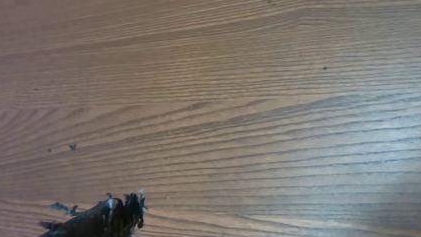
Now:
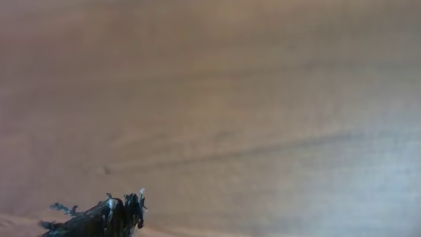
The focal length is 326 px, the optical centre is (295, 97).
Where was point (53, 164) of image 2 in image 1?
[13, 142]
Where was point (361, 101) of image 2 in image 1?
[354, 59]
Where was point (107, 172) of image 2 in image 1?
[72, 149]
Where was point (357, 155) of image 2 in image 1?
[350, 122]
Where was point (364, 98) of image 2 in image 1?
[357, 55]
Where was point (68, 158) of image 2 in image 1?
[29, 135]
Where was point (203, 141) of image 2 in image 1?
[175, 111]
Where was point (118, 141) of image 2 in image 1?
[82, 114]
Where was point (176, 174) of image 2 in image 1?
[147, 149]
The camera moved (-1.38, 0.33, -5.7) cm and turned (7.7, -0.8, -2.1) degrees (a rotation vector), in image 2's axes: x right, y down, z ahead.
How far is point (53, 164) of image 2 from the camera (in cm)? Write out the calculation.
Same point in image 1: (13, 142)
Lens distortion: small
Without the rotation = (13, 142) rotated by (-7.7, 0.8, 2.1) degrees = (11, 176)
Disparity in x = 11 - 53 = -42 px
Pixels from centre = 11 - 295 = -284 px
Depth = (focal length * move right - pixels from centre * move ahead) / disparity = (326 * (-1.38) - (-284) * (-5.7)) / (-42) = (-449.88 - 1618.8) / (-42) = -2068.68 / (-42) = 49.3 cm
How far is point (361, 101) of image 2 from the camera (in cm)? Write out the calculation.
Same point in image 1: (354, 59)
Lens distortion: small
Without the rotation = (354, 59) rotated by (-7.7, 0.8, 2.1) degrees = (359, 105)
Disparity in y = 105 - 101 = 4 px, too small to triangulate
Estimated depth ~ 39.3 cm
